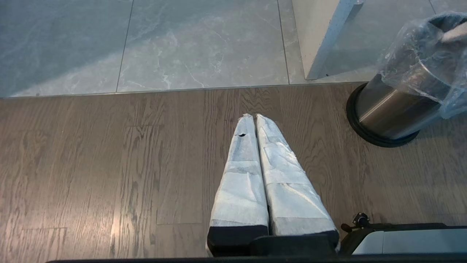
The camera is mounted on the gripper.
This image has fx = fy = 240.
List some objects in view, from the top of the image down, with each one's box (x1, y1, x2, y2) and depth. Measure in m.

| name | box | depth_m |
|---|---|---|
| clear plastic bag | [378, 12, 467, 118] | 0.497 |
| metal trash can | [346, 13, 467, 147] | 0.503 |

